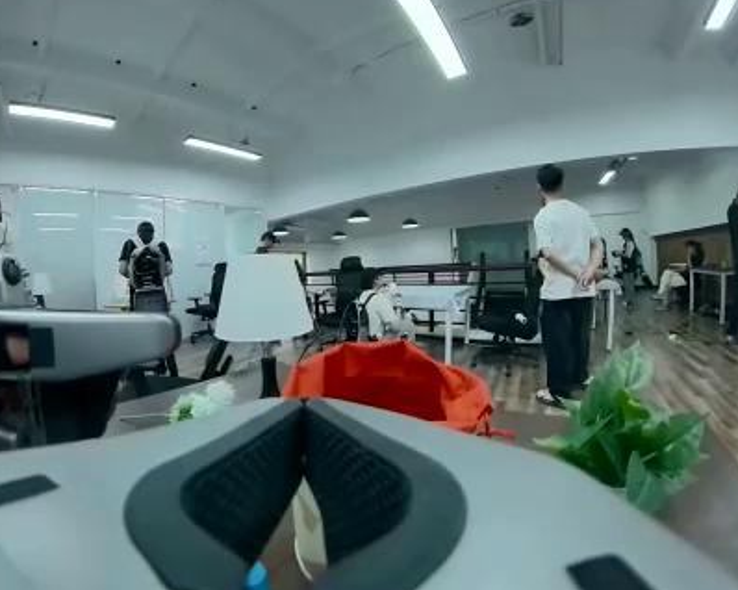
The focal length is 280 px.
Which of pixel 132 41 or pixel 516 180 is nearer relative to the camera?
pixel 132 41

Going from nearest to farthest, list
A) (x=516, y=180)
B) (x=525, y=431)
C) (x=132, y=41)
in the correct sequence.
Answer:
(x=525, y=431) < (x=132, y=41) < (x=516, y=180)

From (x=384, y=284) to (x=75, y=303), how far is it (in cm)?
414.0

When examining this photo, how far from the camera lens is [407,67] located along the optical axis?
3.048 meters

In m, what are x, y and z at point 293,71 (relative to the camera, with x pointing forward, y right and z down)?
(2.917, -0.881, -2.956)

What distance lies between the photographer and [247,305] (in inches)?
20.22

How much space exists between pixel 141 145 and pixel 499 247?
6.326m

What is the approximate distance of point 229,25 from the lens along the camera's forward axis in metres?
1.909

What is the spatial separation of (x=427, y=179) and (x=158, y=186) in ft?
13.954

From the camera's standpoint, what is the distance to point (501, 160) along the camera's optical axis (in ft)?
10.672

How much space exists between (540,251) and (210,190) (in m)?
4.977

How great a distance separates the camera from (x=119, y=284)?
10.062 feet

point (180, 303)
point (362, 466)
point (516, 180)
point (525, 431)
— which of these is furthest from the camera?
point (516, 180)

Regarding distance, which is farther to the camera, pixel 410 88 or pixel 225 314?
pixel 410 88

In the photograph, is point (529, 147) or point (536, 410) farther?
point (529, 147)

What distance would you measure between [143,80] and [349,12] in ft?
8.967

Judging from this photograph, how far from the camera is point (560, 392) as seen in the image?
1.865 metres

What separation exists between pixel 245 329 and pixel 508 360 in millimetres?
2970

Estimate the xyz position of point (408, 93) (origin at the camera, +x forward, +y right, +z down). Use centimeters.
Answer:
(348.3, 68.6, -286.2)

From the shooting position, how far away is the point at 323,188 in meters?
4.612

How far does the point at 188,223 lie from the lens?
396.8 cm

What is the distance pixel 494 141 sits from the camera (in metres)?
3.230

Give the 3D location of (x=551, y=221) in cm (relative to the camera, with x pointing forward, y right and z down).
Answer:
(176.7, 126.3, -46.4)
